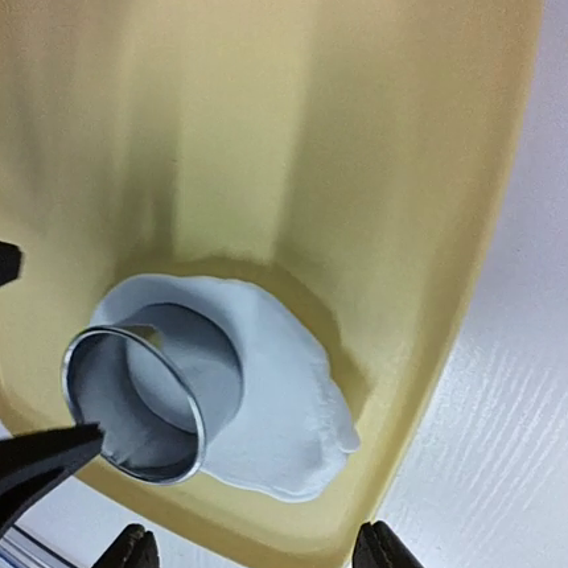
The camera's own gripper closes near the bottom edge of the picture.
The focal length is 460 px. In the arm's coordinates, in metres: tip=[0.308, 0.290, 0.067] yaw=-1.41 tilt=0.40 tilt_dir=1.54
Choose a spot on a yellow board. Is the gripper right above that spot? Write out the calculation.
Yellow board: pixel (305, 147)
Spot straight below the gripper: (335, 413)
Offset right in the picture ~ -0.015 m
Offset up in the picture ~ 0.080 m
Picture right, in the arm's axes = (cos(yaw), sin(yaw)) = (cos(-1.41), sin(-1.41)) = (0.160, -0.987)
Picture up, in the arm's axes = (-sin(yaw), cos(yaw)) = (0.987, 0.160)
Move = offset right * picture right + offset up * picture up = -0.015 * (0.160, -0.987) + 0.080 * (0.987, 0.160) = (0.077, 0.028) m
Goal = tip + move = (0.308, 0.290) + (0.077, 0.028) = (0.385, 0.318) m
Length of the move = sqrt(0.077**2 + 0.028**2) = 0.082 m
Lined up (within 0.02 m)? 0.082 >= 0.02, so no
